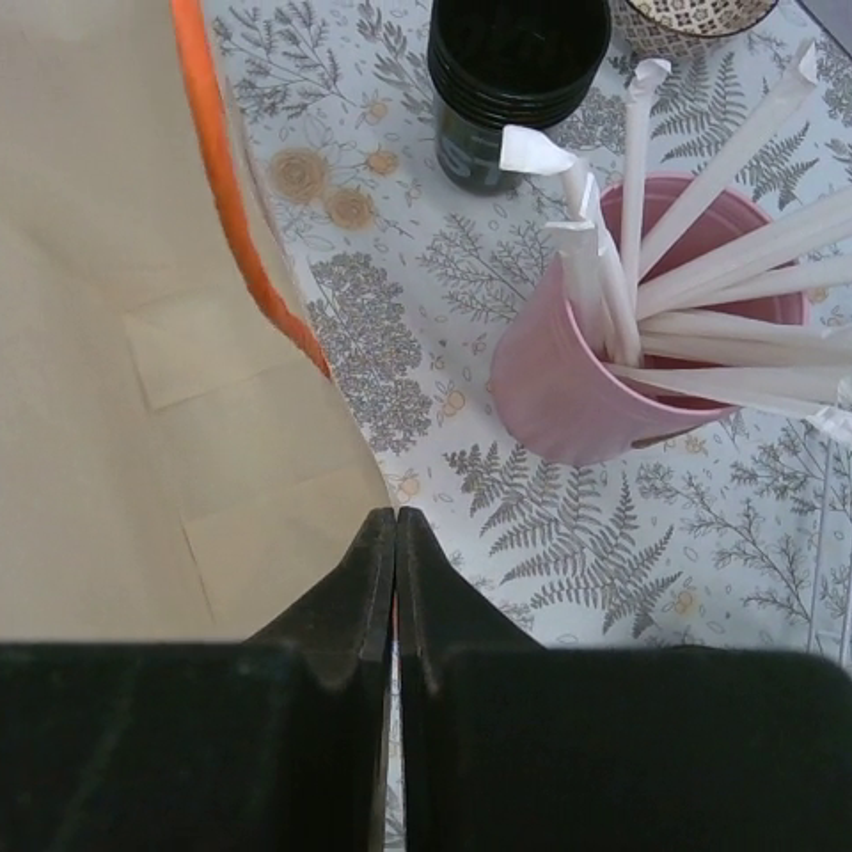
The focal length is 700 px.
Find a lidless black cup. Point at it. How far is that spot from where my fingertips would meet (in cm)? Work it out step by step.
Where the fingertips would meet: at (397, 523), depth ≈ 14.9 cm
Lidless black cup: at (506, 61), depth ≈ 40.5 cm
Forward = object depth - fingertip depth = 40.5 - 14.9 = 25.6 cm
Right of the fingertips ≈ 6.2 cm
Down from the fingertips ≈ -23.7 cm
Straight-line distance = √(forward² + right² + down²) = √(25.6² + 6.2² + (-23.7)²) = 35.4 cm
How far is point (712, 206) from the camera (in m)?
0.30
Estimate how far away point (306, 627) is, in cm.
8.4
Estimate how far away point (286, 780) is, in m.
0.04
